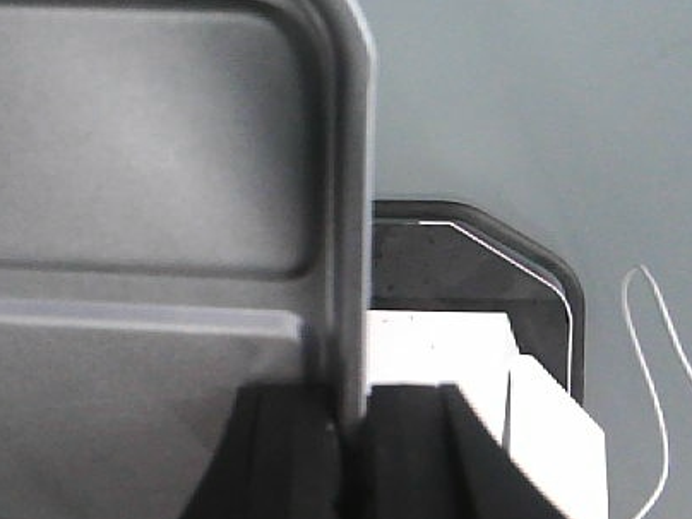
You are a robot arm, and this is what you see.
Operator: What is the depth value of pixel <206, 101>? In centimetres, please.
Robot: 10.7
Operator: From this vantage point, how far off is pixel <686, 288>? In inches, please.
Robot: 37.0
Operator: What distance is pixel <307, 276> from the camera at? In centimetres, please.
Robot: 11.4
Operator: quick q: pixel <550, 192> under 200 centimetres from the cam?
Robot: yep
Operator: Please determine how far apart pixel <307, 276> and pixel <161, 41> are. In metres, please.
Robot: 0.036
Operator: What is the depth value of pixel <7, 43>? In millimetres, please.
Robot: 109
